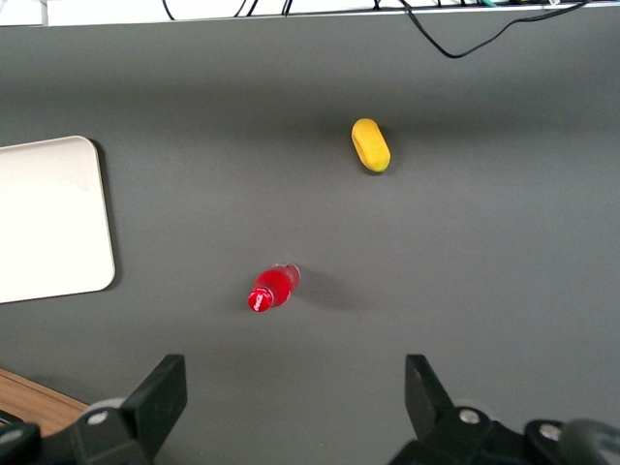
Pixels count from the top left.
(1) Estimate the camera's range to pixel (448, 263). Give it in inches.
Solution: 24.6 inches
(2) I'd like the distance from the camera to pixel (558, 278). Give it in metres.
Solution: 0.616 metres
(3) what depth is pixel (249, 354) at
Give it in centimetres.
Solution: 66.3 centimetres
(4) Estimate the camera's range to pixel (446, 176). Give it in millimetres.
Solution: 619 millimetres
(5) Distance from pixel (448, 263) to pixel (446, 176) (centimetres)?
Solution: 14.0 centimetres
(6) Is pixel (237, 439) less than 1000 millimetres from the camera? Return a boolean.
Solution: true
